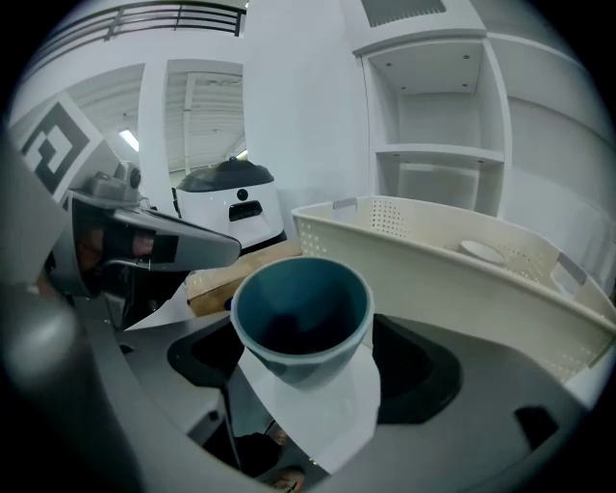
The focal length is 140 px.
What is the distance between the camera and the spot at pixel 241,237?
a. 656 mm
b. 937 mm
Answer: a
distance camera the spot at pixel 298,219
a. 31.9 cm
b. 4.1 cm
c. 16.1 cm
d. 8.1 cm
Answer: c
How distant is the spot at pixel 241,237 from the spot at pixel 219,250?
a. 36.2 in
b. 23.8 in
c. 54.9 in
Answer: b
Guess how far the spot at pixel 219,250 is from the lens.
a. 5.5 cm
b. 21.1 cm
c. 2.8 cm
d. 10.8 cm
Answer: d
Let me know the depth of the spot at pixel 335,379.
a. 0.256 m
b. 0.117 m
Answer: b
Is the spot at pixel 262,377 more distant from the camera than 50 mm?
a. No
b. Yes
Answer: b
